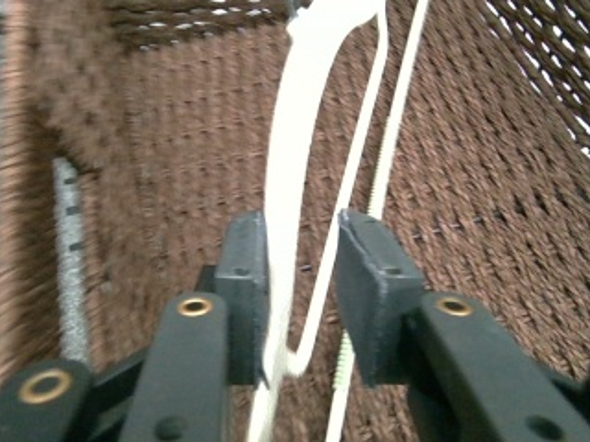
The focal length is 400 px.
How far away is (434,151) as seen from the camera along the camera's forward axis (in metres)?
0.24

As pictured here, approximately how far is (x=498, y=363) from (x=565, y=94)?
24.4cm

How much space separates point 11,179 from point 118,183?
0.09m

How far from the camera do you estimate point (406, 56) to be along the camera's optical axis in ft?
0.89

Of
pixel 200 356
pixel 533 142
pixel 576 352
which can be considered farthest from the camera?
pixel 533 142

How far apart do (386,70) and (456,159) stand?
0.245ft

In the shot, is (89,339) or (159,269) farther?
(159,269)

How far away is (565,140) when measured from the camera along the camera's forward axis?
24.3 cm

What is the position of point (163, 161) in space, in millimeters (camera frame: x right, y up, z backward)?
(-79, 36, -235)

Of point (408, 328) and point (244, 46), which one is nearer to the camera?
point (408, 328)

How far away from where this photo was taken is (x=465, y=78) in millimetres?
264

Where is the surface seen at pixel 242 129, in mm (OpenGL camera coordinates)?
(-33, 56, -245)

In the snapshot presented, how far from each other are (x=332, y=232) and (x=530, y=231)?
10.4 centimetres

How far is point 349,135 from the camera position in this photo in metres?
0.25

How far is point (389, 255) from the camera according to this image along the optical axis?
0.09 metres

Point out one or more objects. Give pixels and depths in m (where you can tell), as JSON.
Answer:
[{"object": "cream hanger", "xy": [294, 157]}, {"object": "brown woven basket", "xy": [506, 194], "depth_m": 0.232}]

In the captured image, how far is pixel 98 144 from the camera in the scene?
0.17m

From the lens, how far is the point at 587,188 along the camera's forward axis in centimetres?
23.2
